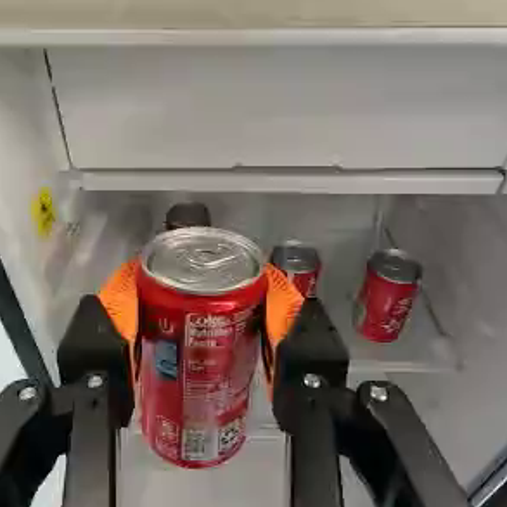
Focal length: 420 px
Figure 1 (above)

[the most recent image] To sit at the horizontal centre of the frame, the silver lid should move left.
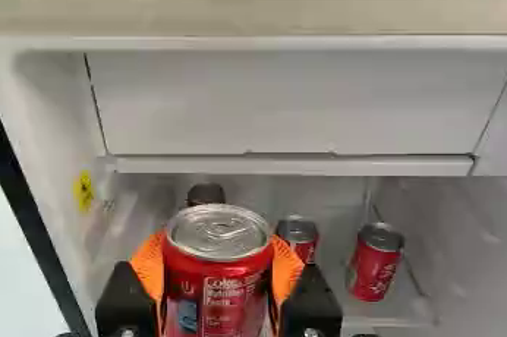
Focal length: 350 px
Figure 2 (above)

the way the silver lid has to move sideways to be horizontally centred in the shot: left.
